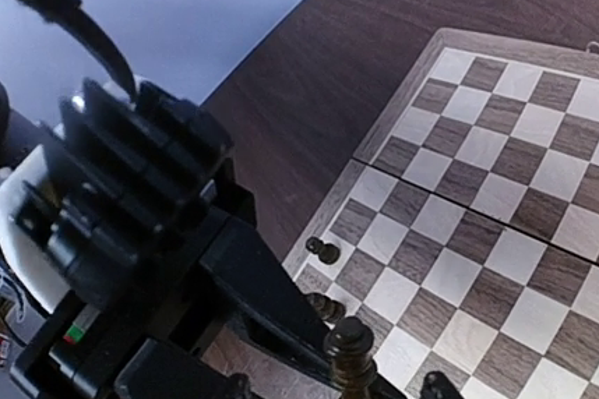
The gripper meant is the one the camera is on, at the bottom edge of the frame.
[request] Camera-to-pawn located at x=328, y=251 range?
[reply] 0.336 m
